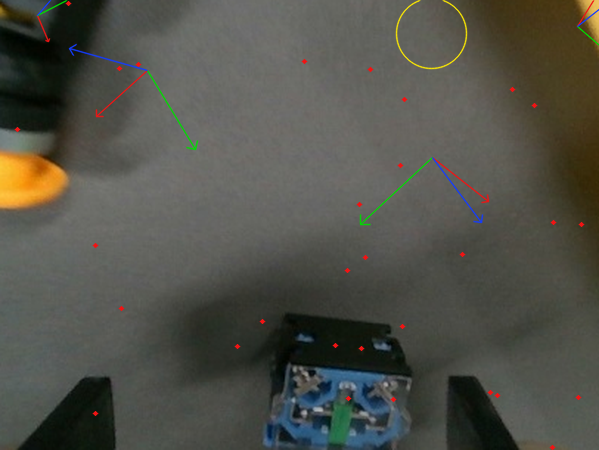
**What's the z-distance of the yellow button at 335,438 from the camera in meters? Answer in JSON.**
{"answer_m": 0.15}

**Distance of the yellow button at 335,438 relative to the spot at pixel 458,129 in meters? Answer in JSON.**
{"answer_m": 0.09}

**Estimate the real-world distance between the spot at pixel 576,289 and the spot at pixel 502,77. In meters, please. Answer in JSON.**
{"answer_m": 0.07}

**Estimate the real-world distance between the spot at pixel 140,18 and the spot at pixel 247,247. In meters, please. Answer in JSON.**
{"answer_m": 0.07}

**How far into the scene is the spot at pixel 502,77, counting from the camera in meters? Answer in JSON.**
{"answer_m": 0.16}

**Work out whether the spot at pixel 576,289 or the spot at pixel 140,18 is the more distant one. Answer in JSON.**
{"answer": "spot at pixel 576,289"}

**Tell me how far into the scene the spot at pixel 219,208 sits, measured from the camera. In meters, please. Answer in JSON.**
{"answer_m": 0.16}

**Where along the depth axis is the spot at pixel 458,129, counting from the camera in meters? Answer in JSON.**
{"answer_m": 0.16}

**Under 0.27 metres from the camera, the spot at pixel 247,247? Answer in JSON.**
{"answer": true}

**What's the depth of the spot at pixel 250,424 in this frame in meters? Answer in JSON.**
{"answer_m": 0.19}

